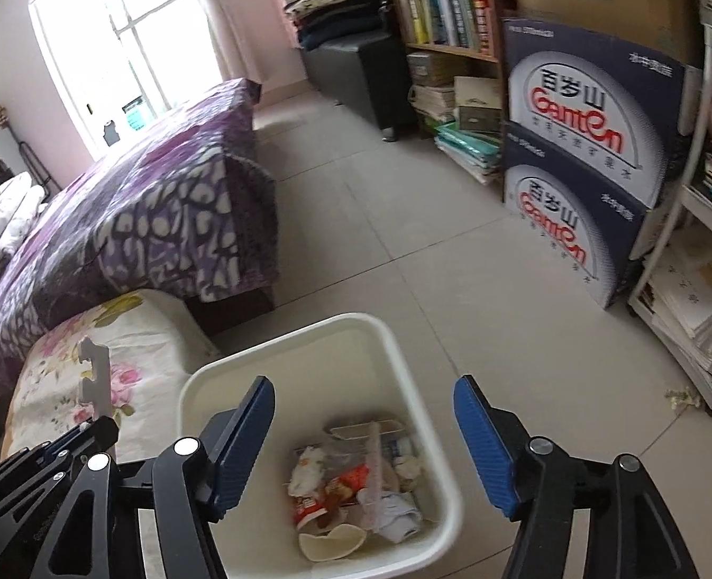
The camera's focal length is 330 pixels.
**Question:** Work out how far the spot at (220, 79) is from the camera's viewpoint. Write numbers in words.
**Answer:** One thousand eight hundred eighty-three millimetres.

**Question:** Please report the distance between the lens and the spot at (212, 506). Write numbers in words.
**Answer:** Fifty-nine millimetres.

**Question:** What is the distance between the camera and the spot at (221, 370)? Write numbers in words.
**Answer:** Three hundred millimetres.

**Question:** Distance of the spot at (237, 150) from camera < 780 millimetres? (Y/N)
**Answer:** Y.

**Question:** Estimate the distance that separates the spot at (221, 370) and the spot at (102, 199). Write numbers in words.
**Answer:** Six hundred twenty-nine millimetres.

